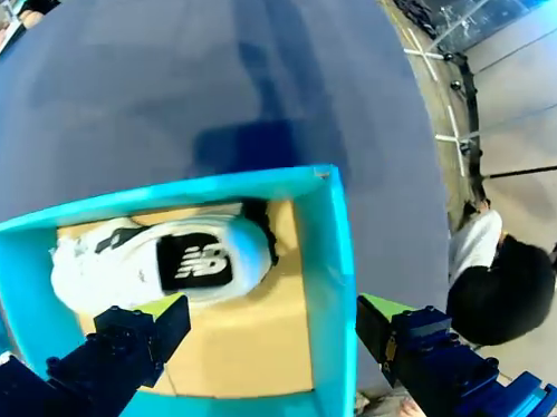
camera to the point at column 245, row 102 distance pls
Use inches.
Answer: Around 10.6 inches.
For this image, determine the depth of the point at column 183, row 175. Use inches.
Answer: Around 10.4 inches.
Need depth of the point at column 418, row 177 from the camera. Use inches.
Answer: Around 11.5 inches.
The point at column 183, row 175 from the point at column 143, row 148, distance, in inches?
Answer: Around 2.7 inches.
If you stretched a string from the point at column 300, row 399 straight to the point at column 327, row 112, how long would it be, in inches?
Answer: Around 15.6 inches.
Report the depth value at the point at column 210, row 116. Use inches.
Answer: Around 10.5 inches.
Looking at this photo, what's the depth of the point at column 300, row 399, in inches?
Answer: Around 9.9 inches.
